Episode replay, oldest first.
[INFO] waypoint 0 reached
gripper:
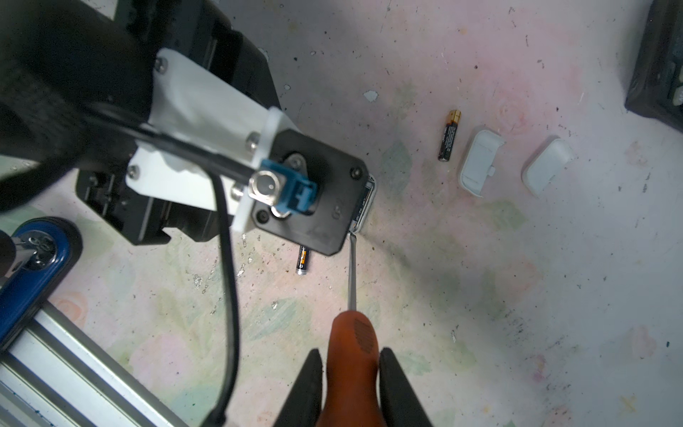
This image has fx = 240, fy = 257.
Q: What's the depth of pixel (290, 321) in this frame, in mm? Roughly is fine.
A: Depth: 217 mm.
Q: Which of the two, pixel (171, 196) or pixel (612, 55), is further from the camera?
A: That would be pixel (612, 55).
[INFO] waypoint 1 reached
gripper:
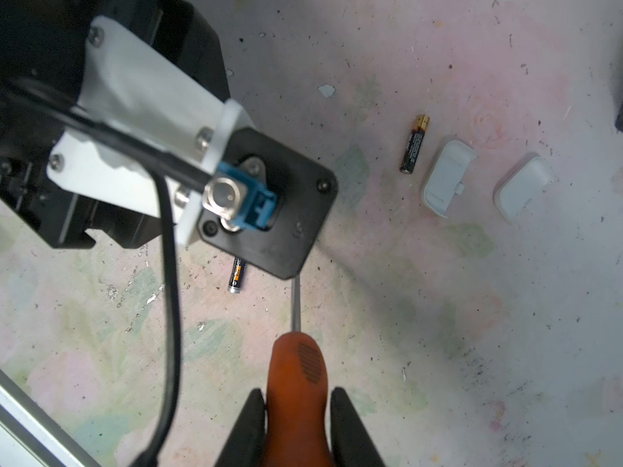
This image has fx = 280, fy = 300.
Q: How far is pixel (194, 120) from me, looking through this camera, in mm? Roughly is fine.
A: The depth is 87 mm.
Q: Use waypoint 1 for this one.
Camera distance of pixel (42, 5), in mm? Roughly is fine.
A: About 77 mm.
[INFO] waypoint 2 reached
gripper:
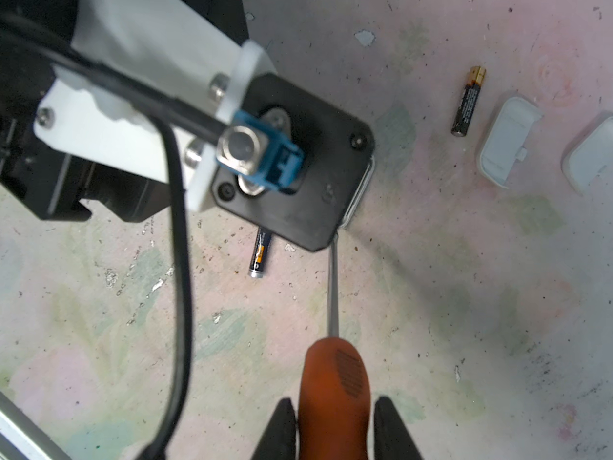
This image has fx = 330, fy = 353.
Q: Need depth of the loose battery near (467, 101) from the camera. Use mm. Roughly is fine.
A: 212 mm or so.
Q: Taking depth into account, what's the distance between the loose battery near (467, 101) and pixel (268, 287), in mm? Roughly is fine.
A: That's roughly 176 mm.
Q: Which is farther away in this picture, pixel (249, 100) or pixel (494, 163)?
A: Farther: pixel (494, 163)
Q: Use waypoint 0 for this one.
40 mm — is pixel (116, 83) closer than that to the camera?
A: no
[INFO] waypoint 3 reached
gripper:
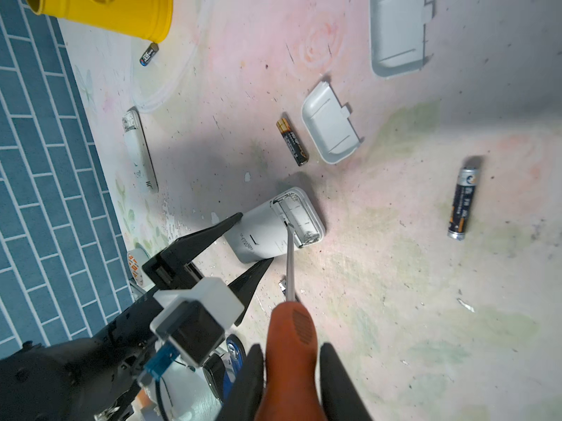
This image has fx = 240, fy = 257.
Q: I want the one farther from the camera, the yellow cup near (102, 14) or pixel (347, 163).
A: Looks like the yellow cup near (102, 14).
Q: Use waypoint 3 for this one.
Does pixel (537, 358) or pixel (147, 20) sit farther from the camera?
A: Pixel (147, 20) is further.
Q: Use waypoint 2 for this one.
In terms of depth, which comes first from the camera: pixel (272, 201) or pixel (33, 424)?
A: Pixel (272, 201) is closer to the camera.
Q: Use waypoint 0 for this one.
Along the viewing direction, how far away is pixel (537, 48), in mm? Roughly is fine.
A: 238 mm or so.
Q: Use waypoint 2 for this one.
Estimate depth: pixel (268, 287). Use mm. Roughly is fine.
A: Maybe 221 mm.
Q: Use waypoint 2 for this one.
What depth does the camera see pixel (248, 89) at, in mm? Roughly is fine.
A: Looks like 74 mm.
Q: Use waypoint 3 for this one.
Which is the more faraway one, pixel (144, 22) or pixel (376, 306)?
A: I'd go with pixel (144, 22).
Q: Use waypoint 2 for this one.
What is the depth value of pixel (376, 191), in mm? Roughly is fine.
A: It's 222 mm away.
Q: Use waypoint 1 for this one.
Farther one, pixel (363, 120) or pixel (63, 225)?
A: The farther one is pixel (363, 120).
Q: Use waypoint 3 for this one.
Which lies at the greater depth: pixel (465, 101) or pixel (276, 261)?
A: Pixel (276, 261) is further.
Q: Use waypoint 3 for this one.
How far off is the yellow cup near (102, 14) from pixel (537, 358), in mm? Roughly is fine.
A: It's about 461 mm.
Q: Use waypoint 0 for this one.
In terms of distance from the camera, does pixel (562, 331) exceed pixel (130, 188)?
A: yes
